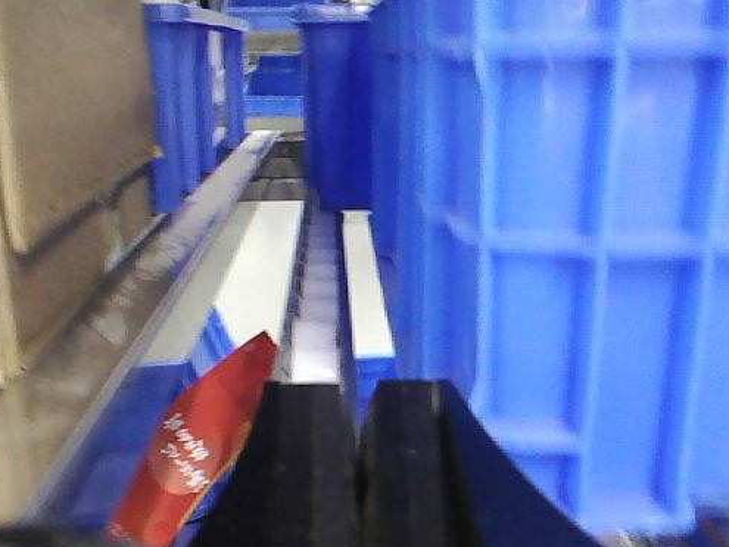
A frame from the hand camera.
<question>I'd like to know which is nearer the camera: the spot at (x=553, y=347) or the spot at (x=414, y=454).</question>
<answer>the spot at (x=414, y=454)</answer>
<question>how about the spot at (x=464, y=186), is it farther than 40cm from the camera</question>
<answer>no</answer>
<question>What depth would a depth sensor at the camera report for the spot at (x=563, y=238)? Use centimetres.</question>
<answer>20.4cm</answer>
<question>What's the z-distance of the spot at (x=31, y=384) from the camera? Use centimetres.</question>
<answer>29.7cm</answer>
